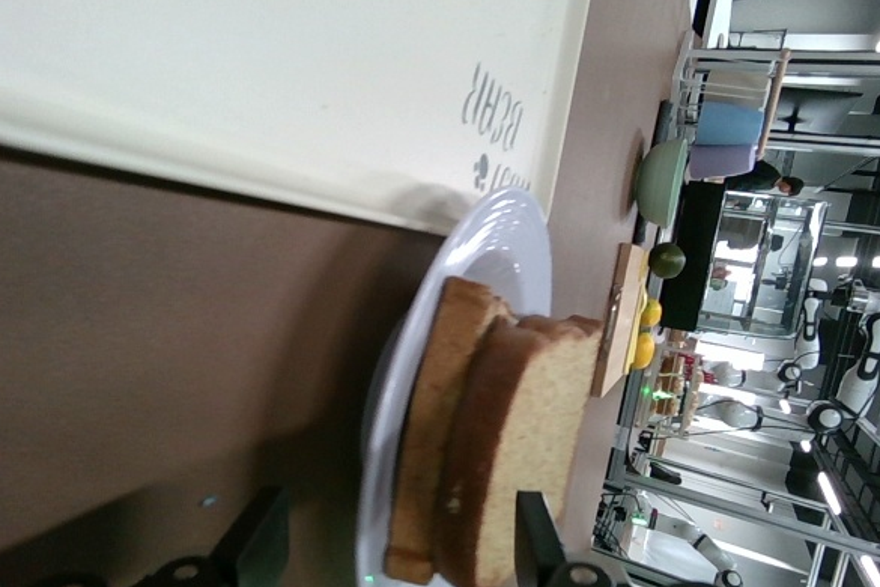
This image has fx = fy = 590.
To avoid the bread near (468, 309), does the gripper need to move down or up in the image? Answer in JSON. -> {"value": "down"}
Determine whether the plate near (498, 247) must be displaced right or left in the image frame to align with the gripper. Answer in JSON. -> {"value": "left"}
What is the camera-frame offset (left/right, up/down, forward/back) of the plate near (498, 247) relative to the bread near (468, 309)? Answer in m. Round it. Use signs: + is left and down and forward. Answer in JSON. -> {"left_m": -0.02, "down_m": -0.03, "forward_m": 0.06}
